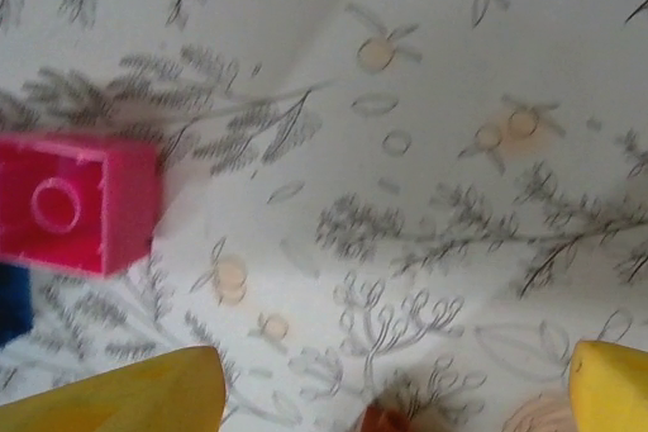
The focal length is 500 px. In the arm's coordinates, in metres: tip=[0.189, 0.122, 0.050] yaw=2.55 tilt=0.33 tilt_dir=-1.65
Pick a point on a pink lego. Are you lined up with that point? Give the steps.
Pink lego: pixel (76, 199)
Going straight down, the gripper lands at: (420, 291)
Error right in the image ≈ -0.082 m
Error up in the image ≈ 0.029 m
Image right, in the arm's axes = (cos(yaw), sin(yaw)) = (cos(2.55), sin(2.55)) = (-0.830, 0.558)
Image up, in the arm's axes = (-sin(yaw), cos(yaw)) = (-0.558, -0.830)
Move = error right × image right + error up × image up = -0.082 × (-0.830, 0.558) + 0.029 × (-0.558, -0.830) = (0.052, -0.070) m
New position = tip + move = (0.189, 0.122) + (0.052, -0.070) = (0.241, 0.052) m
Length of the move = √(0.052² + (-0.070)²) = 0.087 m
Lined up (within 0.02 m)? 0.087 ≥ 0.02, so no
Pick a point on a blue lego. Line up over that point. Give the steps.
Blue lego: pixel (5, 283)
Going straight down, the gripper lands at: (420, 291)
Error right in the image ≈ -0.128 m
Error up in the image ≈ -0.002 m
Image right, in the arm's axes = (cos(yaw), sin(yaw)) = (cos(2.55), sin(2.55)) = (-0.830, 0.558)
Image up, in the arm's axes = (-sin(yaw), cos(yaw)) = (-0.558, -0.830)
Move = error right × image right + error up × image up = -0.128 × (-0.830, 0.558) + (-0.002) × (-0.558, -0.830) = (0.107, -0.070) m
New position = tip + move = (0.189, 0.122) + (0.107, -0.070) = (0.296, 0.052) m
Length of the move = √(0.107² + (-0.070)²) = 0.128 m
Lined up before the move (within 0.02 m)? 0.128 ≥ 0.02, so no
